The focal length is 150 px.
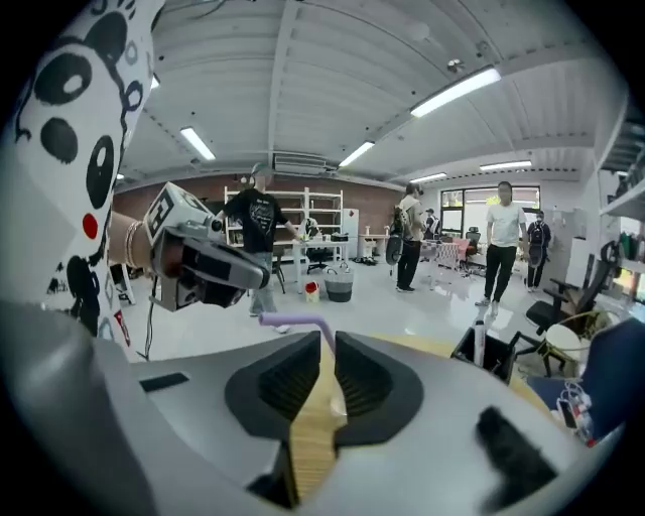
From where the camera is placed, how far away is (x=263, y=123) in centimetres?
213.7

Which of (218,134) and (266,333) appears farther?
(218,134)

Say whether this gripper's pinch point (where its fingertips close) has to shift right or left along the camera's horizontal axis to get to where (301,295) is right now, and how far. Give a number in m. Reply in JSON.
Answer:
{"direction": "left", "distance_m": 0.349}

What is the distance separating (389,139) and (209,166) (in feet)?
15.237

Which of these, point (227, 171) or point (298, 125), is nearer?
point (298, 125)

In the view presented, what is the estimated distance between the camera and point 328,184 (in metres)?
4.439

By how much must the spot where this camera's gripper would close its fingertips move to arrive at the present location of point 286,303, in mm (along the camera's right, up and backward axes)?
(-524, -597, -1929)

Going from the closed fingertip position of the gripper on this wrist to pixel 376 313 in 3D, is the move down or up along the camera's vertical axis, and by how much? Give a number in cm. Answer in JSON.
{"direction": "down", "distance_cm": 67.7}

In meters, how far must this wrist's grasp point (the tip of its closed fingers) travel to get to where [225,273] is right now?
0.109

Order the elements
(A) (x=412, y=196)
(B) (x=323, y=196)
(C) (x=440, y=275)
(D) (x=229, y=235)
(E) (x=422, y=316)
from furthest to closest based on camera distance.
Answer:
(B) (x=323, y=196)
(D) (x=229, y=235)
(C) (x=440, y=275)
(A) (x=412, y=196)
(E) (x=422, y=316)

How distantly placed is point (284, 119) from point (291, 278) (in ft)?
9.846

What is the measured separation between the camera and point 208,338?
1255 mm

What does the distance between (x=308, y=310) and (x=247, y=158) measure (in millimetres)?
3983

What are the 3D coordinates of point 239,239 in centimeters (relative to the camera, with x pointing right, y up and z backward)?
(-217.5, 45.2, -357.0)

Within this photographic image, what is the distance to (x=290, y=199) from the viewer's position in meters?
4.157

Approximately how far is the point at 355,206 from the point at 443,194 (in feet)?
12.083

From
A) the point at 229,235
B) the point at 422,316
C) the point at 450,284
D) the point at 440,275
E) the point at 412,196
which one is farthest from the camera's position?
the point at 229,235

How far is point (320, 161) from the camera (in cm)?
363.6

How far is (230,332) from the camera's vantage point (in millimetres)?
1403

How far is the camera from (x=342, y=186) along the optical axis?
4.582 meters

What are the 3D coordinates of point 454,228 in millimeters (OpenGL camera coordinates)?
(4868, 1090, -4708)

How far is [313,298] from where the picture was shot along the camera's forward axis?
210.3 cm

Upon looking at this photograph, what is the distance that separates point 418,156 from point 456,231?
3.320m

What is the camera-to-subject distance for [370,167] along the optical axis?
4292 mm

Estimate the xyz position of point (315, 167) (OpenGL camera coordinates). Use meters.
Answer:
(-0.240, 2.378, -3.719)

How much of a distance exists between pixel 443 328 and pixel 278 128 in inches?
163.03

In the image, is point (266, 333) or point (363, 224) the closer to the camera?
point (266, 333)
